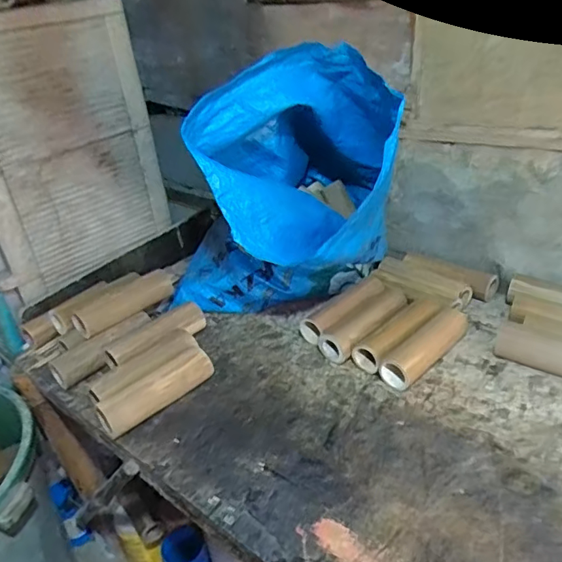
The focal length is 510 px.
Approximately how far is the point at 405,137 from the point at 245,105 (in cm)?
43.1

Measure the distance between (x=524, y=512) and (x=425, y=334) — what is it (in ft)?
0.973

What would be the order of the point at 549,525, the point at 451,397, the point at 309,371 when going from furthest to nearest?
the point at 309,371
the point at 451,397
the point at 549,525

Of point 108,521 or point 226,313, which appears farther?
point 108,521

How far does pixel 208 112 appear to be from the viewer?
72.0cm

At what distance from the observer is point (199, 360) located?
0.816 metres

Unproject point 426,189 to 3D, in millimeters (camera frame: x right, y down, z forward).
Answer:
(293, -184, 1036)

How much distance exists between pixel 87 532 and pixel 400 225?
38.48 inches

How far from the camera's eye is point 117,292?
0.931 meters

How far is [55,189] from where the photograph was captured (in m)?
0.978

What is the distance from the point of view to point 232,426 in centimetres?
75.7

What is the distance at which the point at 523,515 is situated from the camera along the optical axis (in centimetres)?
58.0

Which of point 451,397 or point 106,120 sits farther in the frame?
point 106,120

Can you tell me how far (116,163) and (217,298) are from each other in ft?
1.164

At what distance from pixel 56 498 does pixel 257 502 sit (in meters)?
0.810

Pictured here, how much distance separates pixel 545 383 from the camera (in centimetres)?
76.1

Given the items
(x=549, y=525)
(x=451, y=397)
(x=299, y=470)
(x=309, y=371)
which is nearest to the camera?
(x=549, y=525)

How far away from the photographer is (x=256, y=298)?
3.213 ft

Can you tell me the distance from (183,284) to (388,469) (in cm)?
55.2

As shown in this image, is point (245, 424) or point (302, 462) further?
point (245, 424)

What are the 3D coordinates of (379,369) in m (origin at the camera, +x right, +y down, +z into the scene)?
(0.152, 0.137, 0.792)

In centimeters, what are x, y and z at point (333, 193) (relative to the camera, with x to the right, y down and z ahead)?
(11.0, -18.2, 107.8)

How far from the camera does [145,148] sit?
110.5cm
